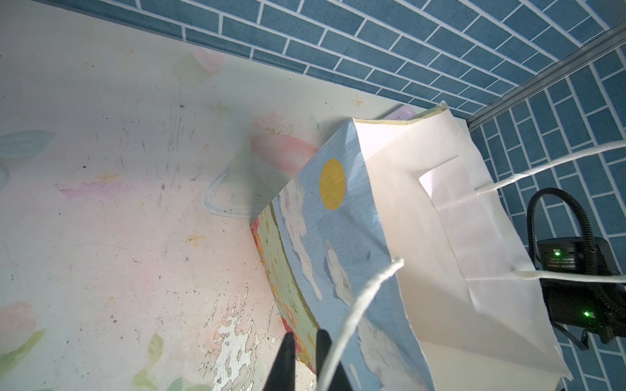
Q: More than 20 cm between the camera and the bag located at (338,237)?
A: no
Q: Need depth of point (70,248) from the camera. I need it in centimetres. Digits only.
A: 27.1
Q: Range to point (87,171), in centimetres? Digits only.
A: 29.6
